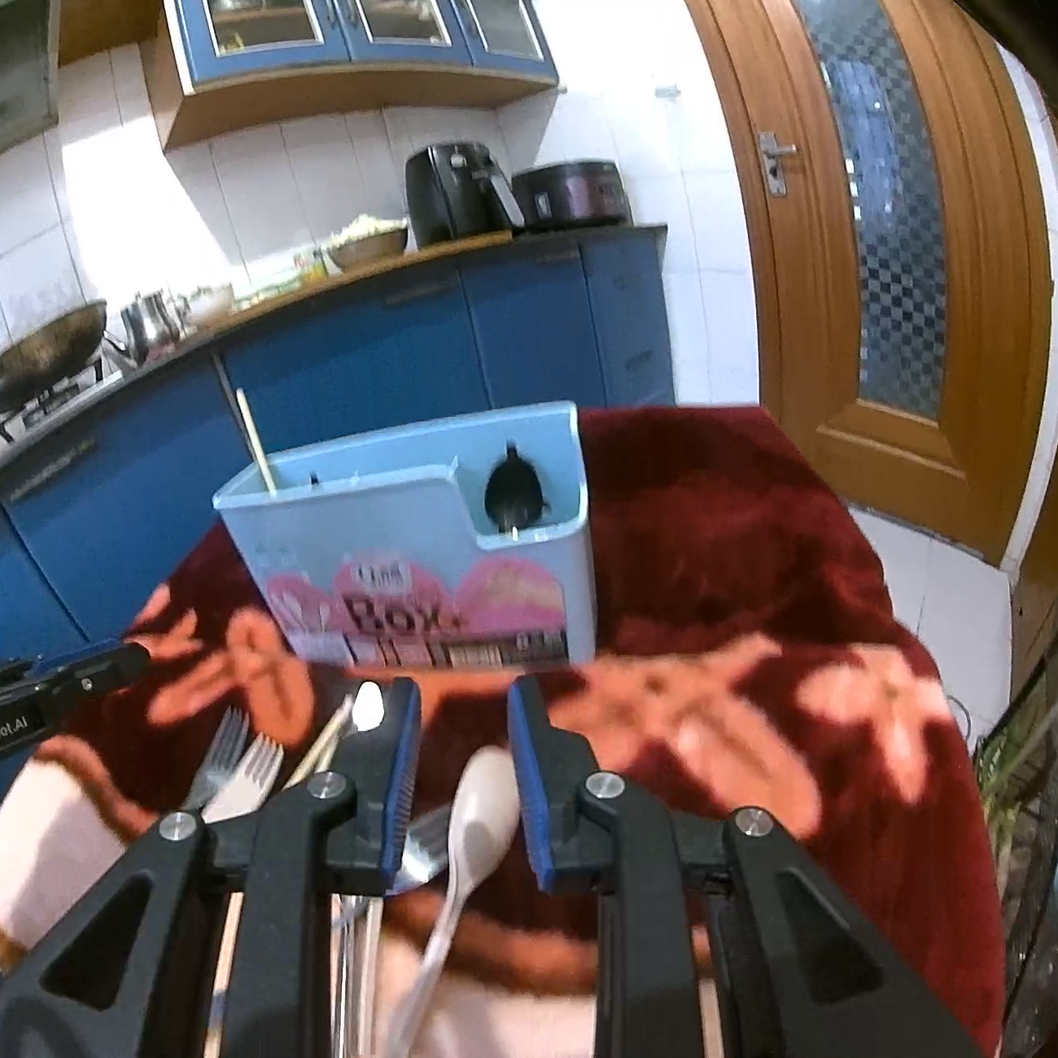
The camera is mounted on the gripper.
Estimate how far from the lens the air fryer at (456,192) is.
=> Around 91.9 cm.
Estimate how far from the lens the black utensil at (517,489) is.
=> Around 25.0 cm.
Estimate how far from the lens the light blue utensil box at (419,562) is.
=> Around 22.4 cm.
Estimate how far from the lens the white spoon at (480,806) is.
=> Around 17.0 cm.
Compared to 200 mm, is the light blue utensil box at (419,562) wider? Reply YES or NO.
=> NO.
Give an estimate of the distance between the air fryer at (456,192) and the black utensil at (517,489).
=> Around 106.1 cm.
